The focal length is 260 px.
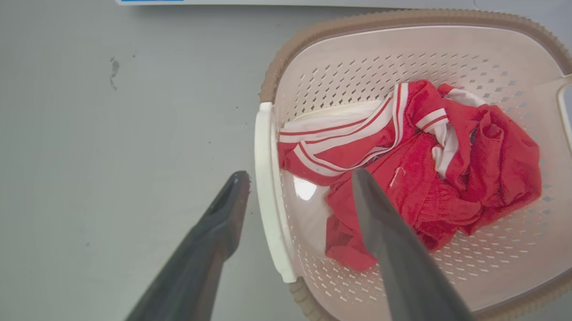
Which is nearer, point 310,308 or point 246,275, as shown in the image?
point 310,308

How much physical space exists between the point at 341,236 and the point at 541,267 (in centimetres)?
18.9

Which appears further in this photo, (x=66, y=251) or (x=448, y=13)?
(x=66, y=251)

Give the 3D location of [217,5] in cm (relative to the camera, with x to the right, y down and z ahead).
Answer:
(-9.1, -20.9, 35.6)

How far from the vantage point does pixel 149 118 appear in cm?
33.8

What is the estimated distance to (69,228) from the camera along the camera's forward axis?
0.319m

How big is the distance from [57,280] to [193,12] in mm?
367

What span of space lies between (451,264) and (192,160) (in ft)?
1.042

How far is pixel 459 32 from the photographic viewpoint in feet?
0.742

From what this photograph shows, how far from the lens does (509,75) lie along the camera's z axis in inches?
10.18

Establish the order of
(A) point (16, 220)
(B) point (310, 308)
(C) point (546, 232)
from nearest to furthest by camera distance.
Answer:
(B) point (310, 308), (C) point (546, 232), (A) point (16, 220)

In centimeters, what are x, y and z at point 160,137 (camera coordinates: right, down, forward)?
(-15.4, -2.9, 33.6)

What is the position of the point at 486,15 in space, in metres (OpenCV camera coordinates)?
(0.172, -0.125, 0.207)

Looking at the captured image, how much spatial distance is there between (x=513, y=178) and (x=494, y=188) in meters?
0.022

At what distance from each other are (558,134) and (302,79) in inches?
10.30

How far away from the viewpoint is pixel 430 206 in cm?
26.4

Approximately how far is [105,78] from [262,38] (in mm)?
205

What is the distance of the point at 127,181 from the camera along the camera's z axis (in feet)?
1.077

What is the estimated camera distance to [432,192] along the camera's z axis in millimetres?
265

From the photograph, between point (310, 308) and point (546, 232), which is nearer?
point (310, 308)

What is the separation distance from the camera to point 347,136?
318mm

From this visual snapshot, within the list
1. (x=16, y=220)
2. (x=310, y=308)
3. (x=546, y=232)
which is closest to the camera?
(x=310, y=308)

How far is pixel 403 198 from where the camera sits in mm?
272
